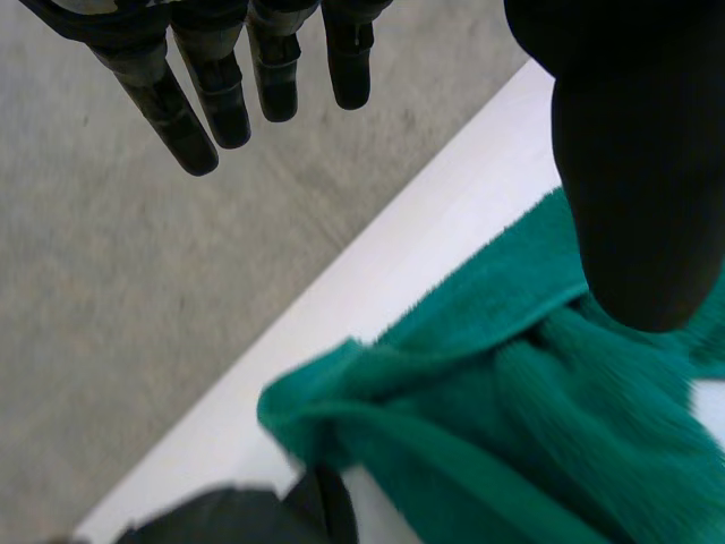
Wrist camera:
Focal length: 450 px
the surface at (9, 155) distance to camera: 0.455 meters.
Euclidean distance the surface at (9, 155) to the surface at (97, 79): 0.122 meters.
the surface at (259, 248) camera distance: 0.583 meters.
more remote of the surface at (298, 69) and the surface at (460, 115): The surface at (460, 115).
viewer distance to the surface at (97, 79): 0.487 meters.
